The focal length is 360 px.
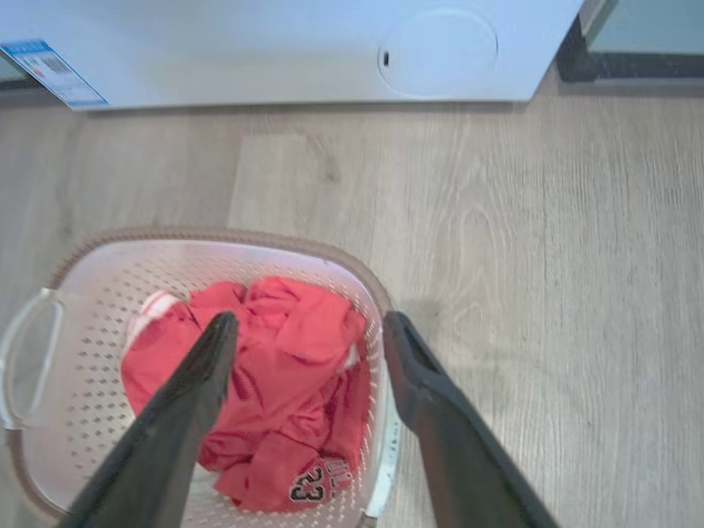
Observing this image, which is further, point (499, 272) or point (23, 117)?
point (23, 117)

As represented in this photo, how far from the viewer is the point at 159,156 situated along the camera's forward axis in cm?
48.2

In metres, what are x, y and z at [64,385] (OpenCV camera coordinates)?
(-0.264, 0.112, 0.298)

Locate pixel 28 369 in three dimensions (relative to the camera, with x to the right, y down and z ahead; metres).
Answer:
(-0.421, 0.139, 0.415)

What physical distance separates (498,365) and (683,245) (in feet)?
0.783

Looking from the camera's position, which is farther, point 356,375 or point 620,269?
point 620,269

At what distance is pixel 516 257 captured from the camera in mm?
420

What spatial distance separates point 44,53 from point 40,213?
0.763 ft

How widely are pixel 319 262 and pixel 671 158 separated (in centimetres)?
43.7

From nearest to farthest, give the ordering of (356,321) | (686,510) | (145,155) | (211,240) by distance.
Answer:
(211,240) < (356,321) < (686,510) < (145,155)

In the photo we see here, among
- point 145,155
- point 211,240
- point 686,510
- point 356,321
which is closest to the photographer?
point 211,240

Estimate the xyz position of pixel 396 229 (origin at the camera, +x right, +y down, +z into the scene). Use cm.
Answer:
(5.0, -4.1, 43.4)

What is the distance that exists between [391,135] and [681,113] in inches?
13.39

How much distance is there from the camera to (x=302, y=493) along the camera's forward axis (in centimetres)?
31.6

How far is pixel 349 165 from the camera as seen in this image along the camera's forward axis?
0.457 m

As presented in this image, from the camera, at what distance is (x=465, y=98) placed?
1.410 ft

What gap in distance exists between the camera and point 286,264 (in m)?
0.300

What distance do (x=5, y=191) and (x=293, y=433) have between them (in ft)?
1.937

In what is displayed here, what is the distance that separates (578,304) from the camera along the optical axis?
0.406 metres

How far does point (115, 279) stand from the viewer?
32.0cm

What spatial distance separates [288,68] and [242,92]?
78 mm

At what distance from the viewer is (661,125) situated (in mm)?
454

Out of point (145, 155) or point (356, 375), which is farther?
point (145, 155)
